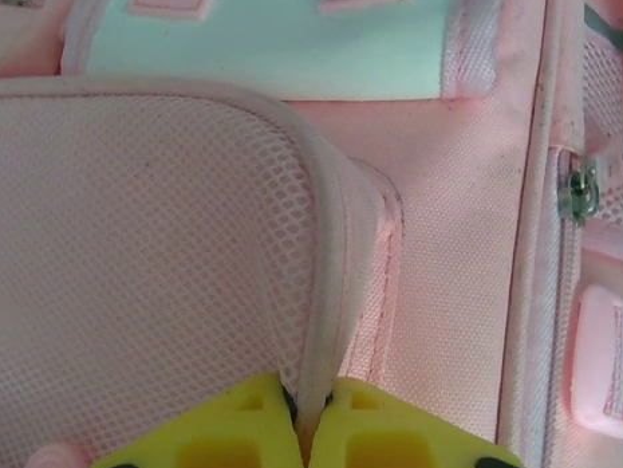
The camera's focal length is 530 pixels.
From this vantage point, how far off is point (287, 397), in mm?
82 mm
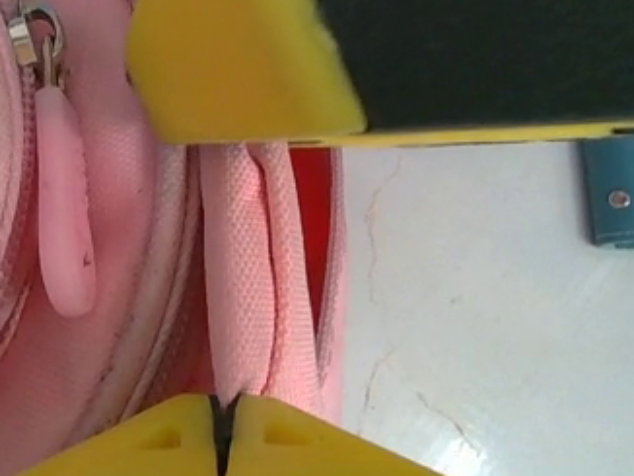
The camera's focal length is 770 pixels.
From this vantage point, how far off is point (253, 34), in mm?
76 mm
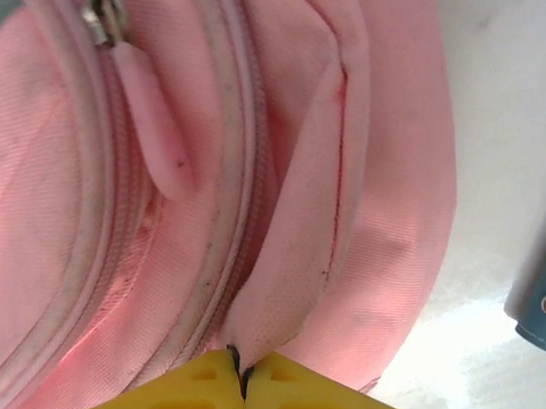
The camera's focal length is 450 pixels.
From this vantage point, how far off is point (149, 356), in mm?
136 mm
